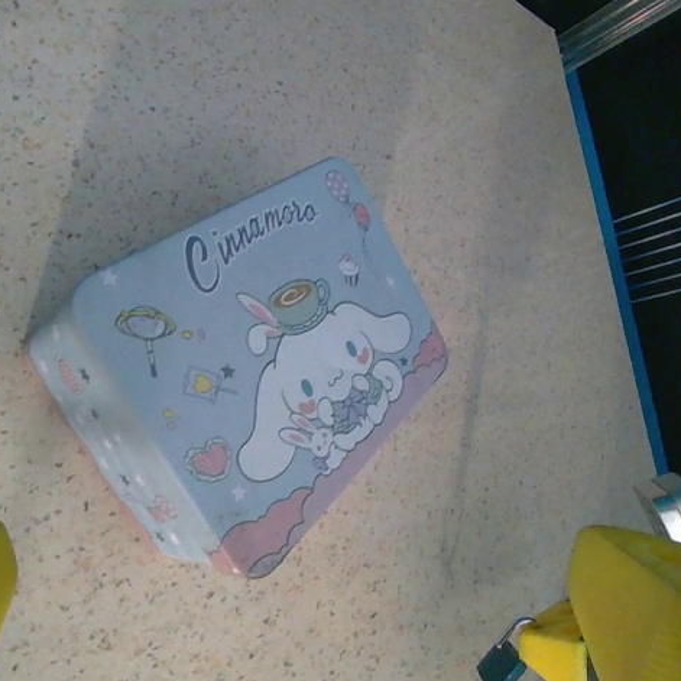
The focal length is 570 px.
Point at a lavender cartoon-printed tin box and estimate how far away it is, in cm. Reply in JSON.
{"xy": [232, 369], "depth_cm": 22.0}
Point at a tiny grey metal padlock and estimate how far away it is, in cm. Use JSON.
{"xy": [502, 665], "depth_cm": 31.5}
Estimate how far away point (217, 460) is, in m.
0.208
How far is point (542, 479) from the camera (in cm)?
48.6
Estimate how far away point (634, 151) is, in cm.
73.3
